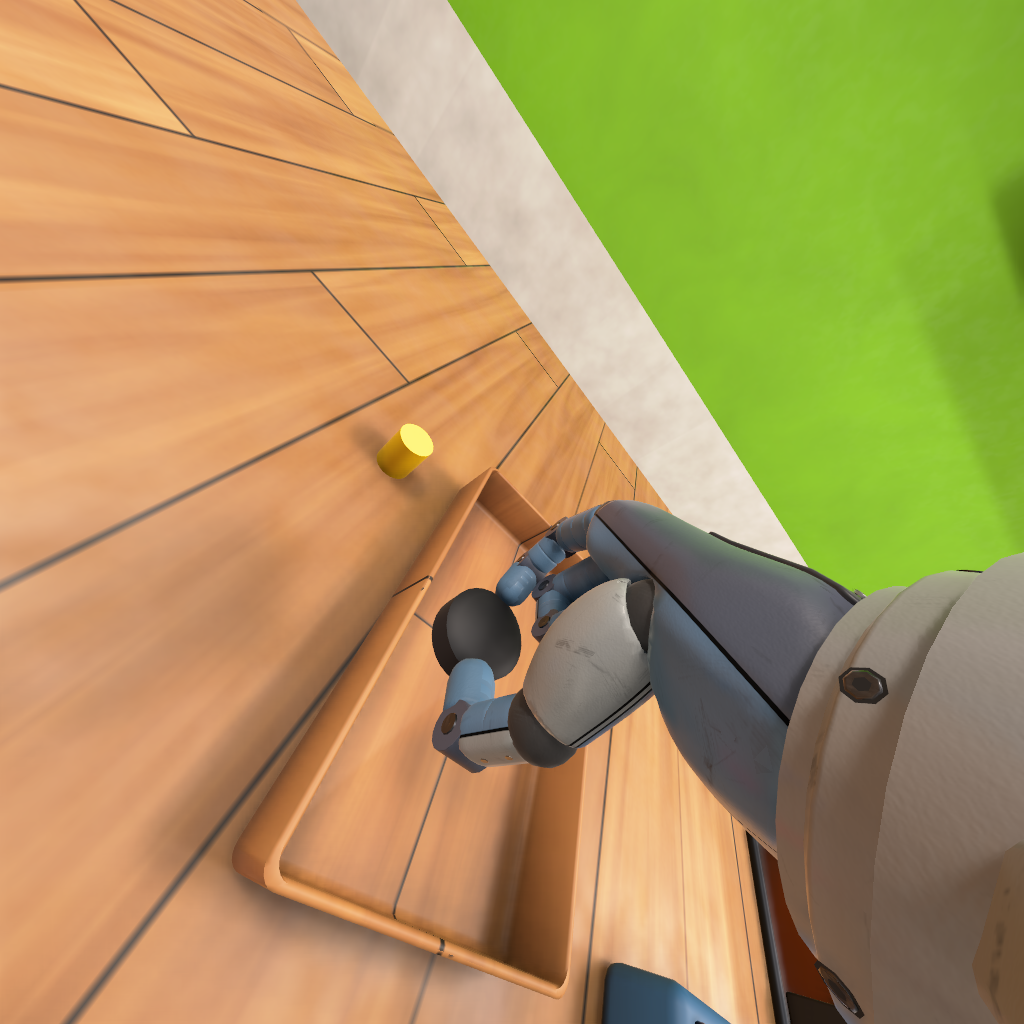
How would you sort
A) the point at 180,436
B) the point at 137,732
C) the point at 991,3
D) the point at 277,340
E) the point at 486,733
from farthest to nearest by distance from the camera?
the point at 991,3 > the point at 277,340 > the point at 180,436 > the point at 137,732 > the point at 486,733

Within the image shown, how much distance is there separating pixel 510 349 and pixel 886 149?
4.579ft

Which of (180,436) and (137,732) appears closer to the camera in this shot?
(137,732)

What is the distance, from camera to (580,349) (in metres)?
1.56

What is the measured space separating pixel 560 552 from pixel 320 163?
0.53m

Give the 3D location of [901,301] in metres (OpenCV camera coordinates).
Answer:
(1.266, -0.684, 1.180)

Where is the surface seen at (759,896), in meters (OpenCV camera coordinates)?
(0.264, 0.410, 0.387)

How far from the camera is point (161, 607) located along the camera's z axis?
0.521ft

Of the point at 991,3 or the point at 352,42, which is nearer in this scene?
the point at 991,3

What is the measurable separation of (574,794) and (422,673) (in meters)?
0.12

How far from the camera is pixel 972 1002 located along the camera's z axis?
0.084 ft

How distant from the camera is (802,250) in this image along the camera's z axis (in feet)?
3.90

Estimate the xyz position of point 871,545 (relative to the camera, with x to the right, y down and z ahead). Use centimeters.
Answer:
(160.7, 15.0, 162.2)

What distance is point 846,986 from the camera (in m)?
0.04

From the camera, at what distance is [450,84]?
1236mm

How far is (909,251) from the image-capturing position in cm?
111.6

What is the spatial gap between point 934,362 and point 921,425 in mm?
227

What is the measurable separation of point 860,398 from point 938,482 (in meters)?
0.48

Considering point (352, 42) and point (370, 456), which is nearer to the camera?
point (370, 456)

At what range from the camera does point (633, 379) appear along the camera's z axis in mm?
1558

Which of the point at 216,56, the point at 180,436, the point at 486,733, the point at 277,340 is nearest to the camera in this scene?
the point at 486,733

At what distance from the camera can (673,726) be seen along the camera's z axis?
6.4 cm

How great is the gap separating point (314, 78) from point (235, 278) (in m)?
0.47
